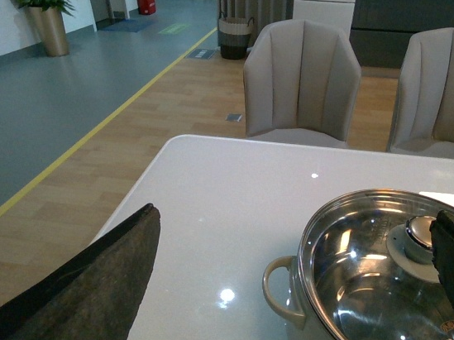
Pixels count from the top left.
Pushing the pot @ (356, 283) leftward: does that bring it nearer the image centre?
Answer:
yes
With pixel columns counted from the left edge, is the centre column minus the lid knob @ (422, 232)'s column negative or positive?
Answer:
negative
